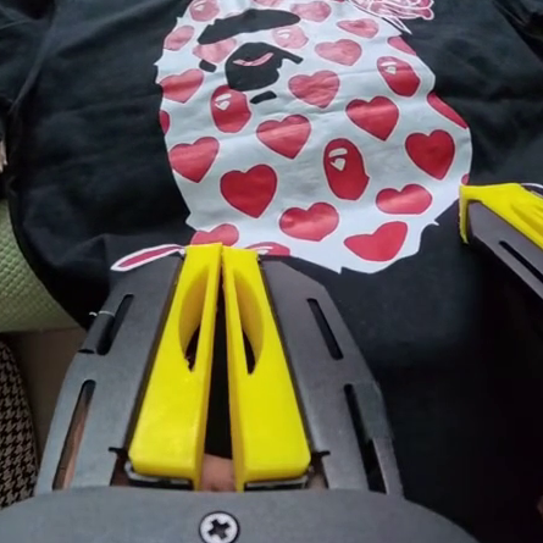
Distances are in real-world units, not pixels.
The point at (345, 475) lies at a distance from the point at (94, 444) of about 5 cm.
From the viewpoint of this photo, the point at (160, 464) is 6 cm away.
The photo places the point at (94, 444) at a depth of 6 cm.
The depth at the point at (121, 370) is 7 cm.
